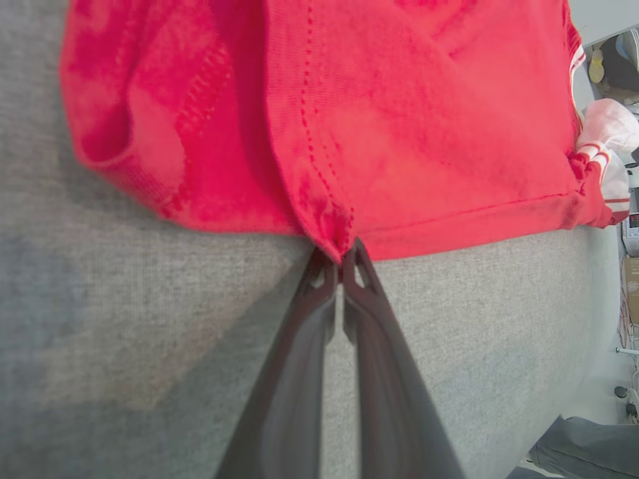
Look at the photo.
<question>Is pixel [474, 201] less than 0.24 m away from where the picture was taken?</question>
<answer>Yes</answer>
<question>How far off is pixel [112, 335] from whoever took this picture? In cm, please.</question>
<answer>6.9 cm</answer>
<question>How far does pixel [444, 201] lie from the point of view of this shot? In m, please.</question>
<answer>0.138 m</answer>
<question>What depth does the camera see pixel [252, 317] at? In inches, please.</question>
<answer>3.4 in</answer>
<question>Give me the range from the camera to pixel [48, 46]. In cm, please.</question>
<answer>6.2 cm</answer>
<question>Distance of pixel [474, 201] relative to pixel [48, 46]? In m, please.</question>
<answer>0.158 m</answer>
